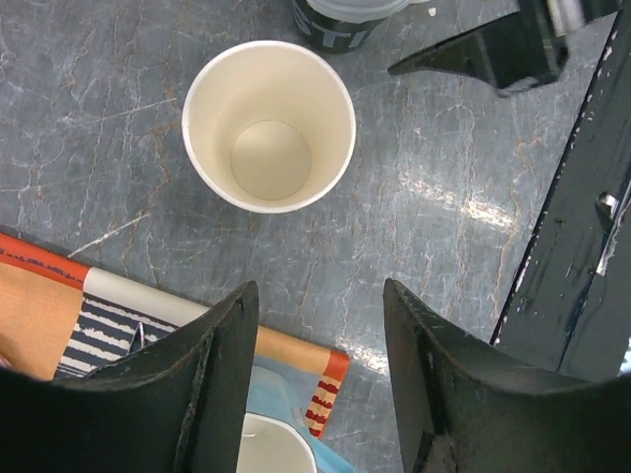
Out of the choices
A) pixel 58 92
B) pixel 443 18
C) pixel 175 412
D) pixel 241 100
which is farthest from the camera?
pixel 443 18

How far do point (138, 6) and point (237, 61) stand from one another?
0.15 m

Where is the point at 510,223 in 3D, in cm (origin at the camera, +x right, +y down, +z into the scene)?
(16.2, -1.1, 34.6)

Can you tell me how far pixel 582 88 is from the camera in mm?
351

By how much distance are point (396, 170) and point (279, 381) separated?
7.19 inches

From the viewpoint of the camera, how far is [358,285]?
0.33m

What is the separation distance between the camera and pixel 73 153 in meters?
0.31

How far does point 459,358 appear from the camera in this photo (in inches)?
3.15

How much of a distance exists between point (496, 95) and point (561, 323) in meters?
0.20

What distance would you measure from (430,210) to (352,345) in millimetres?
125

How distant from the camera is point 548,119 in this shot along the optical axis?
34.8 centimetres

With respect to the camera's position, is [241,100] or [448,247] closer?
[241,100]

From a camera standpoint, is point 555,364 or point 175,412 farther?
point 555,364

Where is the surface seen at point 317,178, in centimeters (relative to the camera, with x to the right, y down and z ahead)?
(0.1, -3.7, 26.9)

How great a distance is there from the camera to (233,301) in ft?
0.40

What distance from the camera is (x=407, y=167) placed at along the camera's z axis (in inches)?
13.24

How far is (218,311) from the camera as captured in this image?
114 mm

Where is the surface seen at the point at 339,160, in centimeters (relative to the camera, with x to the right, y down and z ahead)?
(1.3, -4.2, 23.0)

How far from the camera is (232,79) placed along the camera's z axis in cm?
23.5

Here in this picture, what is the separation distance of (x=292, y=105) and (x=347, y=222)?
0.10 metres

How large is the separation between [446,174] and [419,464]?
0.28 m

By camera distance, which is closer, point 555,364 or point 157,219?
point 157,219

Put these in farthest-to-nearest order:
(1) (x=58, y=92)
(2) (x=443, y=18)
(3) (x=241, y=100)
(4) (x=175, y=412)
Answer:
(2) (x=443, y=18) → (1) (x=58, y=92) → (3) (x=241, y=100) → (4) (x=175, y=412)
